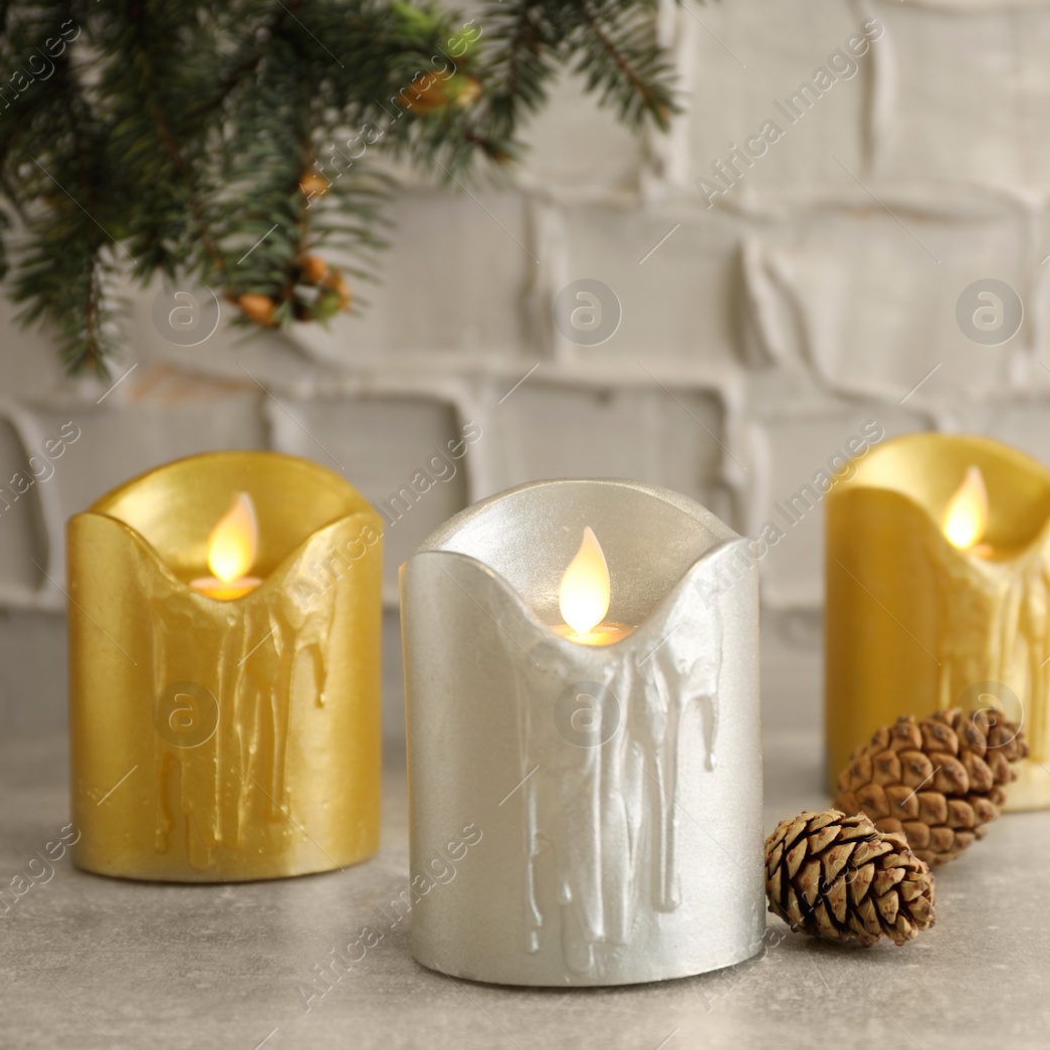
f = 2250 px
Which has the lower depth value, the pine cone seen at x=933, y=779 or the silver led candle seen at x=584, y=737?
the silver led candle
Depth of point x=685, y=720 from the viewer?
roughly 0.465 m
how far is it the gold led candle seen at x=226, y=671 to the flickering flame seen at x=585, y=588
roughly 0.109 m
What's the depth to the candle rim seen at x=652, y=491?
roughly 0.498 m
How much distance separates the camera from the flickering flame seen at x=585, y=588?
roughly 0.480 m
